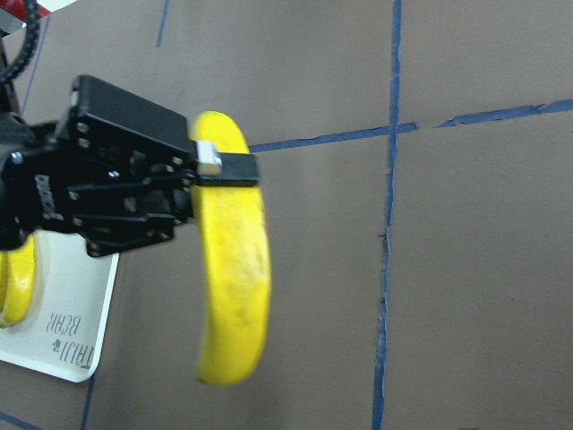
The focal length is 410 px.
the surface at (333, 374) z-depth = 0.397 meters.
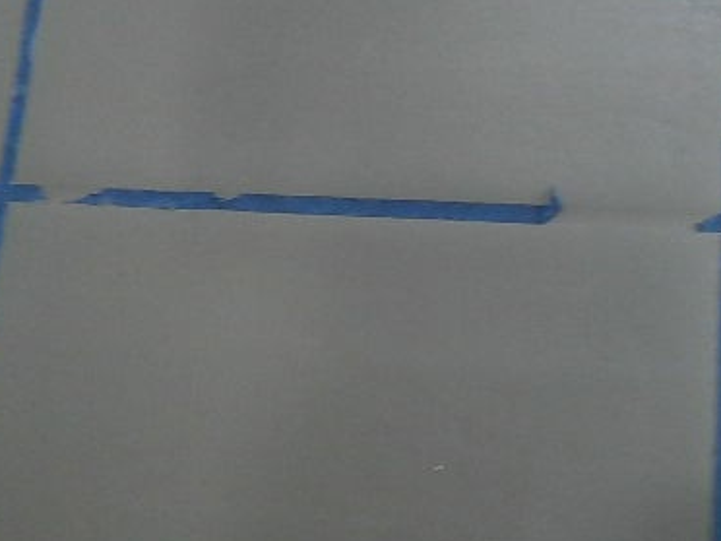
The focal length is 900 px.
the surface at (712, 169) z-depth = 0.446 meters.
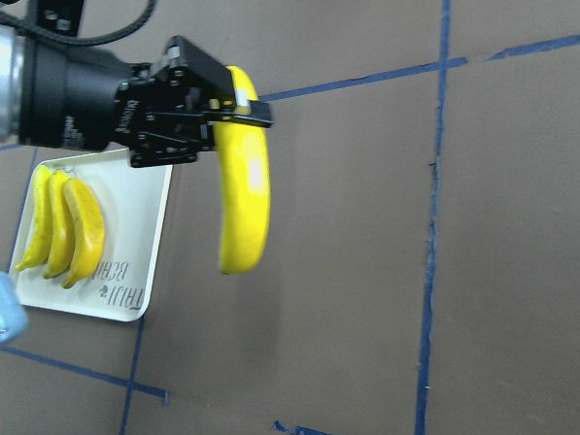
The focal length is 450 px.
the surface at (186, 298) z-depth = 0.603 meters.
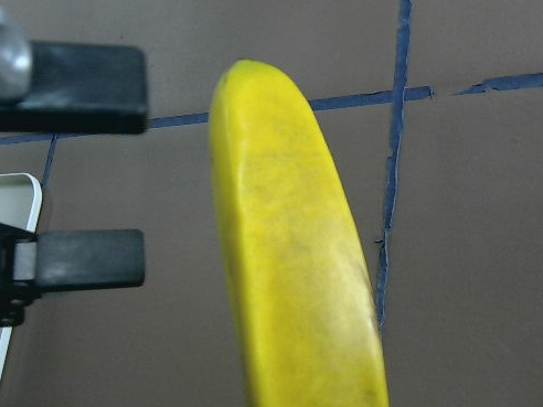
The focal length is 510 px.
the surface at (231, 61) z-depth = 0.481 meters.
